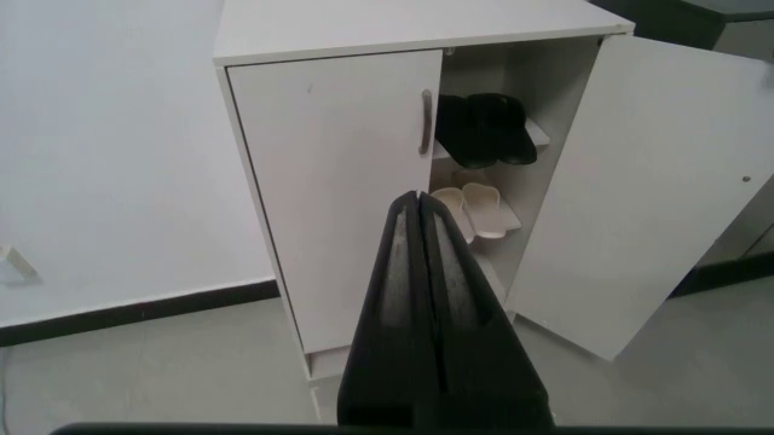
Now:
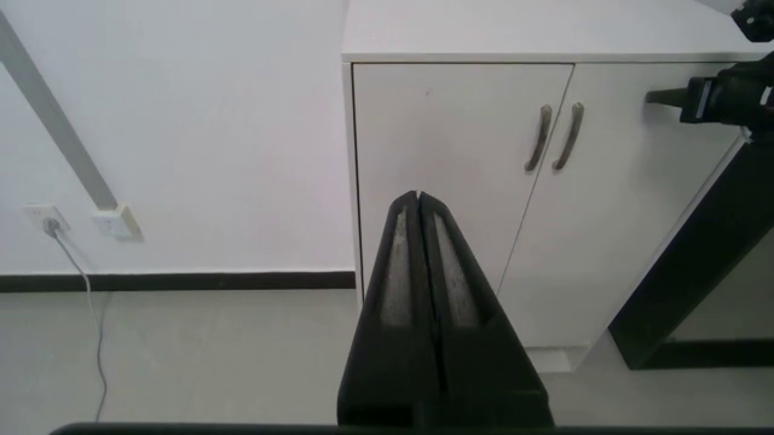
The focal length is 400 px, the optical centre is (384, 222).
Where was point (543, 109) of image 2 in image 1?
[424, 94]
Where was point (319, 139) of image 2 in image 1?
[222, 149]
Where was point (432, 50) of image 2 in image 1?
[304, 47]
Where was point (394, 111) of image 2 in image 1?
[279, 111]
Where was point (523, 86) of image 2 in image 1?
[400, 74]
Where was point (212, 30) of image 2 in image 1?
[79, 45]
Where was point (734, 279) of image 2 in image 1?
hidden
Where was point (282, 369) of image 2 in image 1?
[221, 390]
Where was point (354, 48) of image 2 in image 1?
[227, 52]
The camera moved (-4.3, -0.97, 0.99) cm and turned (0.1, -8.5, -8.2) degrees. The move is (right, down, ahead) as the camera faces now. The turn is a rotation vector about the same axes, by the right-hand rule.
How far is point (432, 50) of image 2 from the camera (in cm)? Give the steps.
Match in image 1: (304, 47)
Lens distortion: small
With the camera's turn undone = (304, 47) rotated by (-0.1, 8.5, 8.2) degrees = (389, 45)
Parallax in x = 389 - 432 = -43 px
Pixels from centre = 389 - 384 = 5 px
Depth = (focal length * move right - pixels from centre * move ahead) / parallax = (400 * (-4.3) - 5 * 0.99) / (-43) = (-1720 - 4.95) / (-43) = -1724.95 / (-43) = 40.1 cm
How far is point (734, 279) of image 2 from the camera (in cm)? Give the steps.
Match in image 1: hidden, so can't triangulate
Depth ~ 71.1 cm
